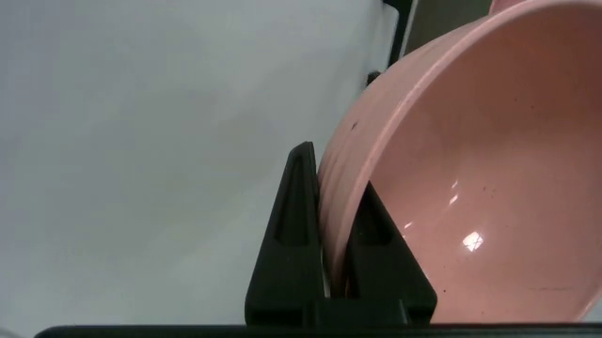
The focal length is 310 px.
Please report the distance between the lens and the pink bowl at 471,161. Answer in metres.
0.153
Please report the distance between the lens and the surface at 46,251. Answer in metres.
0.214
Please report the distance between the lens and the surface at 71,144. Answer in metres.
0.179
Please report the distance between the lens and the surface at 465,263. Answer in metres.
0.154
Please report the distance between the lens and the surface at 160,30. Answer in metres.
0.168
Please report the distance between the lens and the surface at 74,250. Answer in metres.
0.226
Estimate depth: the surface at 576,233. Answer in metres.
0.139
